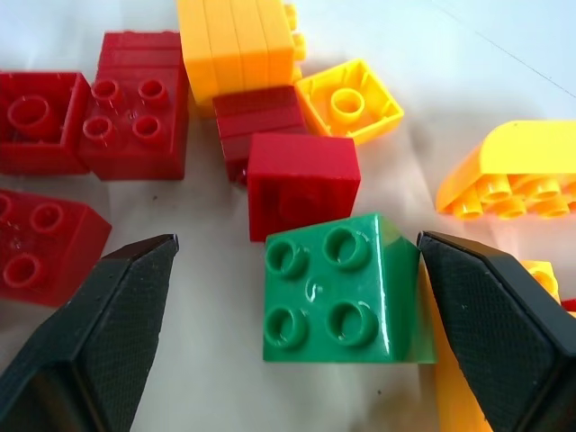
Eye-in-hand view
Give me the width of the green block at (x=338, y=289), please.
Answer: Roughly 40 mm.
How far away does the green block at (x=338, y=289) sit from the point where this was shot?
Answer: Roughly 83 mm.
